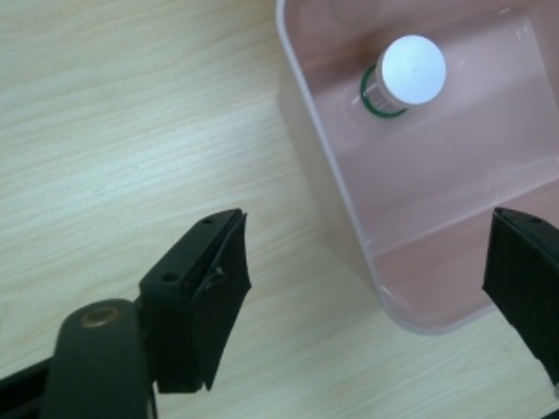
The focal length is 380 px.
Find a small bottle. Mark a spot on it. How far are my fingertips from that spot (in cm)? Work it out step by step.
Where the fingertips would meet: at (362, 234), depth ≈ 11.4 cm
Small bottle: at (402, 81), depth ≈ 22.1 cm
Ahead = object depth - fingertip depth = 22.1 - 11.4 = 10.7 cm
Right of the fingertips ≈ 3.3 cm
Down from the fingertips ≈ -8.3 cm
Distance = sqrt(ahead^2 + right^2 + down^2) = sqrt(10.7^2 + 3.3^2 + (-8.3)^2) = 13.9 cm
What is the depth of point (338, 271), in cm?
27.9
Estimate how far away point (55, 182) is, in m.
0.24
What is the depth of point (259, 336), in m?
0.27
